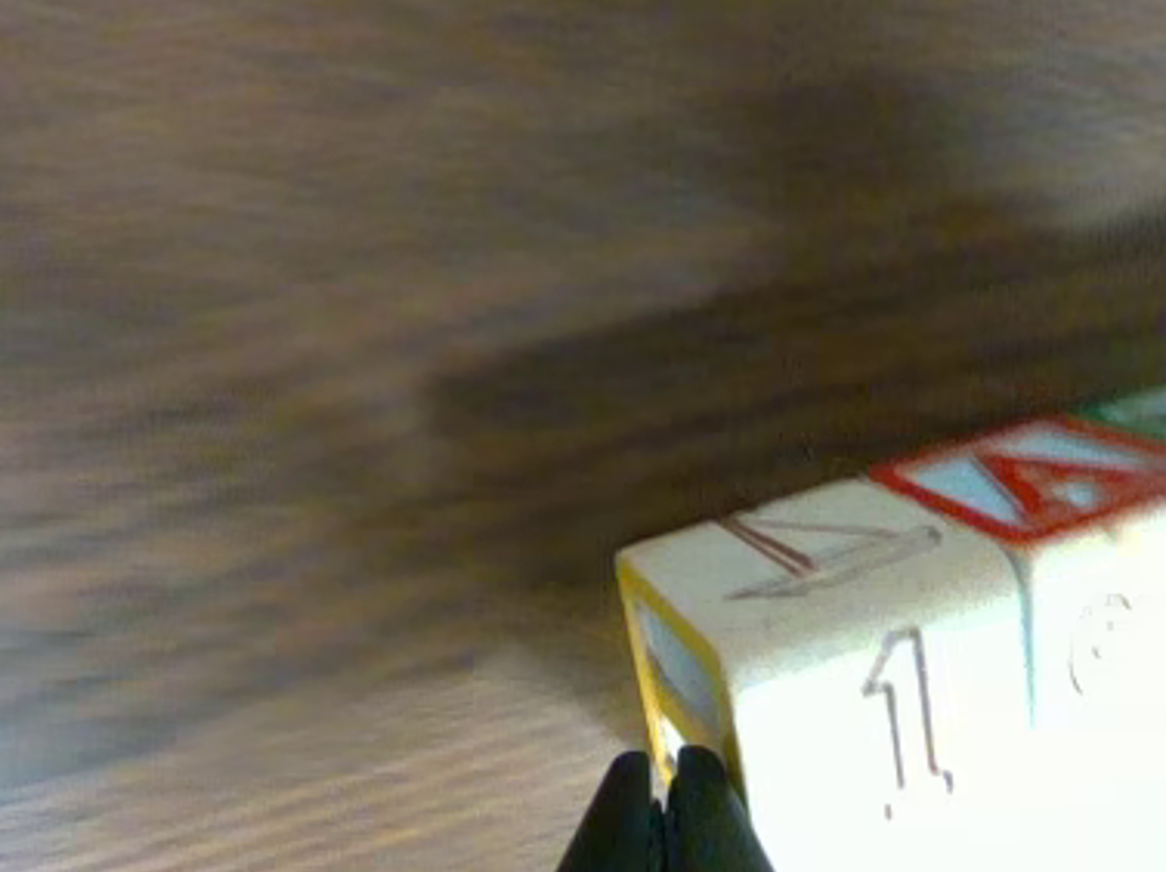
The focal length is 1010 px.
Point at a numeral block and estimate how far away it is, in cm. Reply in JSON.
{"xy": [827, 610], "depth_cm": 9.3}
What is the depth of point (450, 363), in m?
0.102
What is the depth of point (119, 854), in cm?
10.1
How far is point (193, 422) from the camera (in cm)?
9.5
